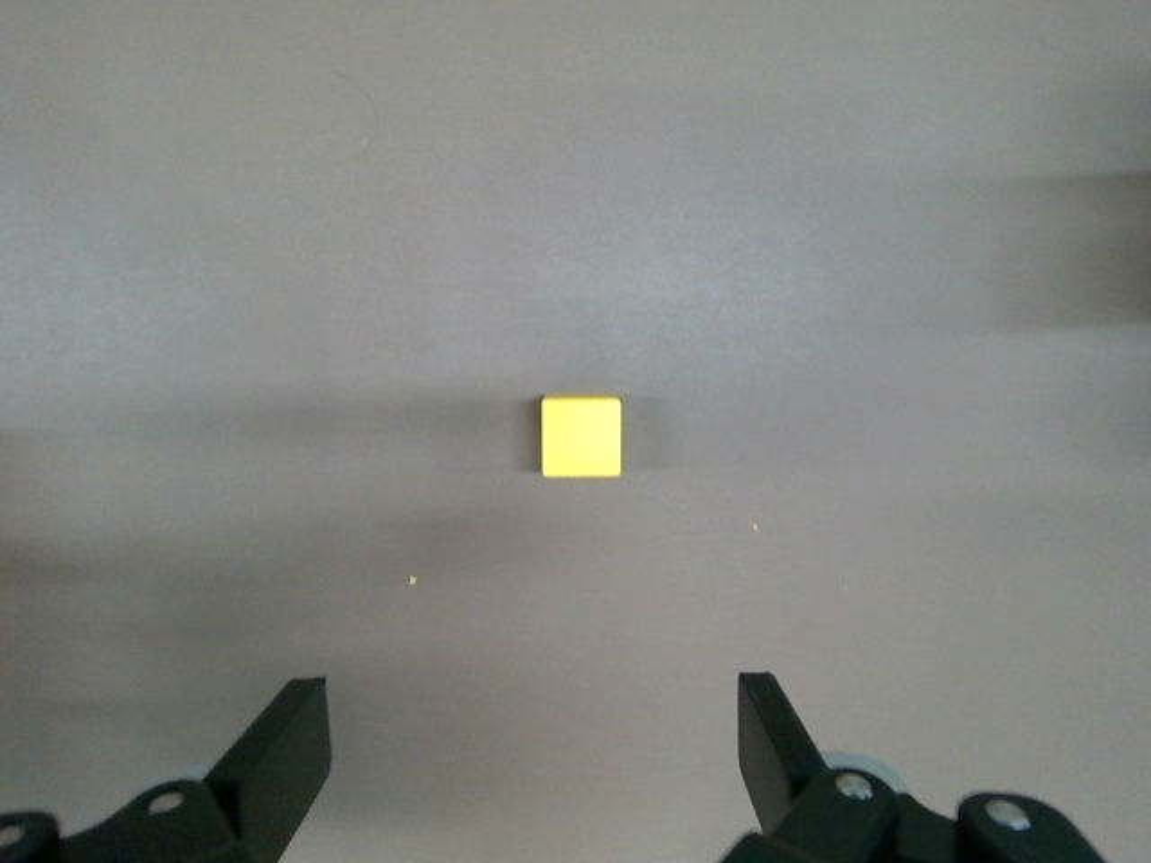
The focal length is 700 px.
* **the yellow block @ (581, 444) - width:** 4.9 centimetres.
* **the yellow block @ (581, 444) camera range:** 43.6 centimetres.
